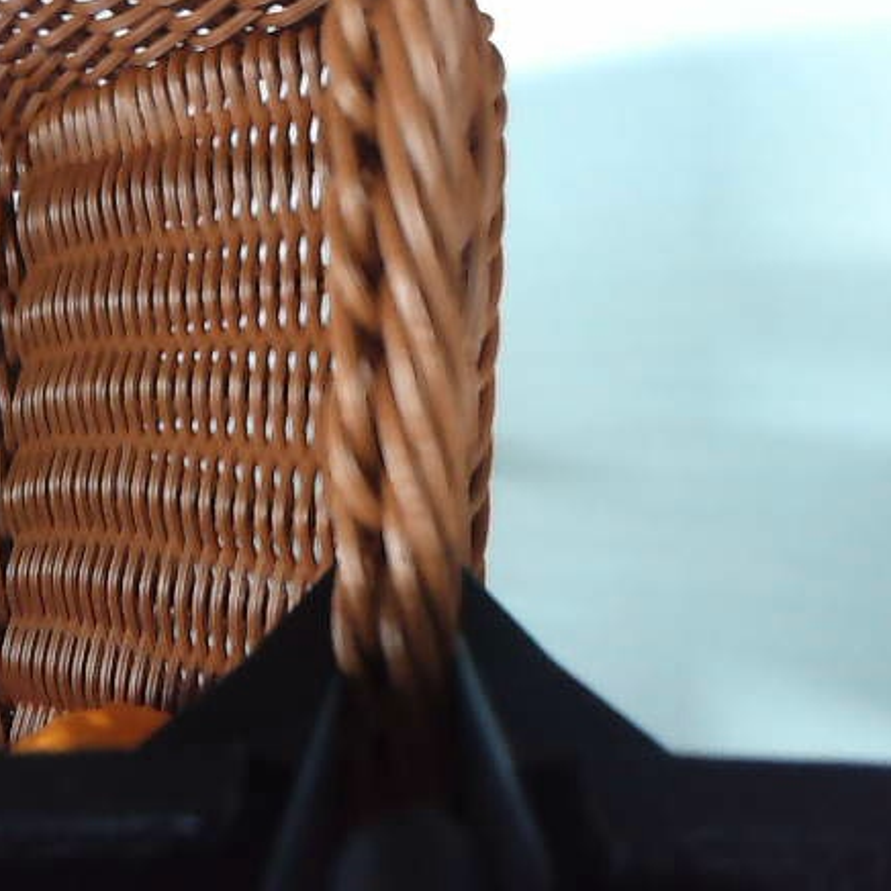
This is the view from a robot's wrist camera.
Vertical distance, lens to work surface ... 10.9 inches
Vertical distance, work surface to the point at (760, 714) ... 0.0 inches
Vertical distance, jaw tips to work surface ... 6.1 inches
